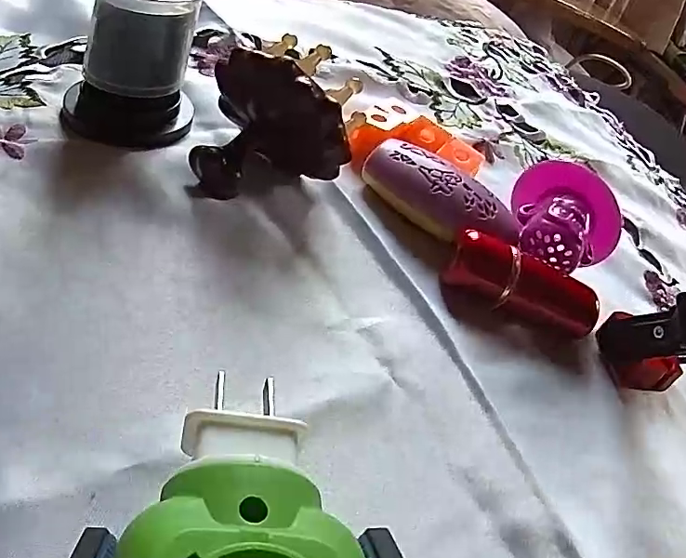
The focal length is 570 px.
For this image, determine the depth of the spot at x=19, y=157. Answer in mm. 189
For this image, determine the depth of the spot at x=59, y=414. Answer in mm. 130
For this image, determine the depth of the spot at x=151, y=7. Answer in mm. 191
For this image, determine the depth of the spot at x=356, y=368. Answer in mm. 179
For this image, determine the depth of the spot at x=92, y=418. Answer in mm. 133
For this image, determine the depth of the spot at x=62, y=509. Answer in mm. 114
